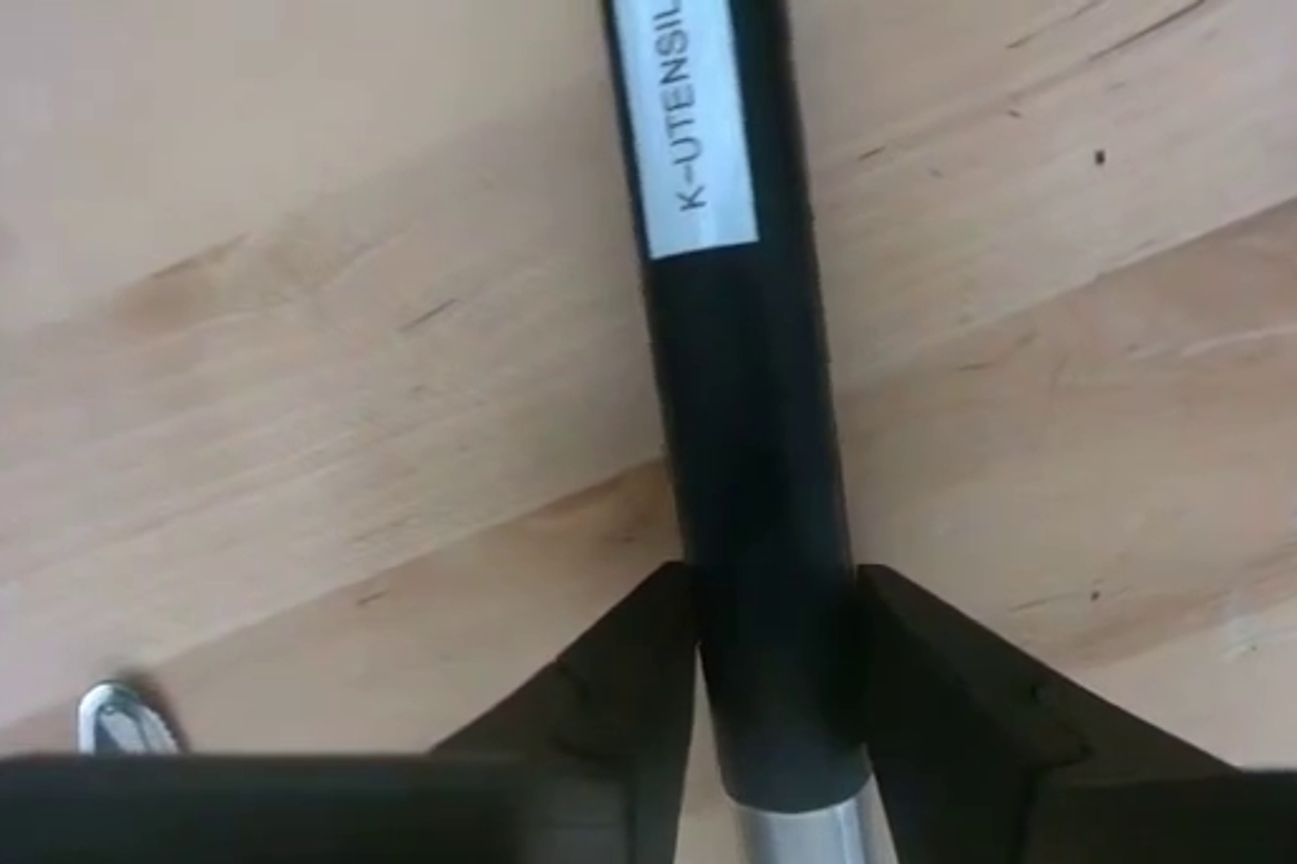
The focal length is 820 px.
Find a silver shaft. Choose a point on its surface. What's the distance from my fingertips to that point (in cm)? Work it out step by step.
Where the fingertips would meet: at (790, 598), depth ~ 10.9 cm
Silver shaft: at (784, 855), depth ~ 10.6 cm
Forward = object depth - fingertip depth = 10.6 - 10.9 = -0.3 cm
Right of the fingertips ~ -0.1 cm
Down from the fingertips ~ 3.3 cm
Distance = sqrt(forward**2 + right**2 + down**2) = sqrt((-0.3)**2 + (-0.1)**2 + 3.3**2) = 3.3 cm
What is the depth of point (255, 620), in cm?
11.0
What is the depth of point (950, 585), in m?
0.111
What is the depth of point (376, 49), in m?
0.095
